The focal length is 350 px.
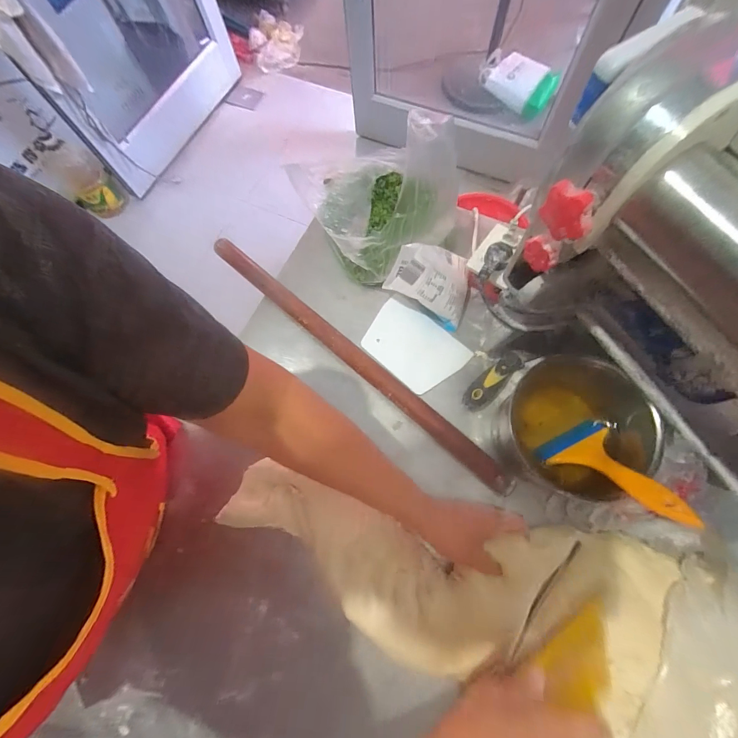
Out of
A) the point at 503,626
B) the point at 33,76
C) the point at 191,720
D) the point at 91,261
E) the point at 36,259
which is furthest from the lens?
the point at 33,76

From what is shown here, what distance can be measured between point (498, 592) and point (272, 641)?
0.906 ft

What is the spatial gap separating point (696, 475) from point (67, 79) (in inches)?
73.27

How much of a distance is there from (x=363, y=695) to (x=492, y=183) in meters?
1.80

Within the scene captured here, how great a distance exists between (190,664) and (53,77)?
65.08 inches

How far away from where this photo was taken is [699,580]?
37.4 centimetres

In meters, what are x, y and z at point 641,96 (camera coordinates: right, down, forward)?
(0.149, -0.149, 0.191)

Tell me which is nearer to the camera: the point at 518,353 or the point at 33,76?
the point at 518,353

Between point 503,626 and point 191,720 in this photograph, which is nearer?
point 503,626

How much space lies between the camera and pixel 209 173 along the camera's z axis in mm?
1661

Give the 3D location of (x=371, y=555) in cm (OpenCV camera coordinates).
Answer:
(0.3, 20.9, 39.2)

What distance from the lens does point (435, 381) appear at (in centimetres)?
50.8

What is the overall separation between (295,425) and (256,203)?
1.60m

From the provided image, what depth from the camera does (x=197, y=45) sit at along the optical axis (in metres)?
1.62

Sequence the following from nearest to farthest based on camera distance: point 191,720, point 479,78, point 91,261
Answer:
point 91,261 < point 191,720 < point 479,78

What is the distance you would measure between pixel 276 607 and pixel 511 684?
0.28 meters

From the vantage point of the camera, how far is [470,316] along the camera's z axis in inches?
21.17

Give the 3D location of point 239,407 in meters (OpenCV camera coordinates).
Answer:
(-0.116, 0.034, 0.311)

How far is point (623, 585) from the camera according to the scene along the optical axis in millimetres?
383

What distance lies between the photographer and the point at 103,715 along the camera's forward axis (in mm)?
409

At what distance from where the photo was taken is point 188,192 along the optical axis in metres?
1.62

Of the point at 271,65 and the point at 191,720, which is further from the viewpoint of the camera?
the point at 271,65

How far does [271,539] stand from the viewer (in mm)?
456
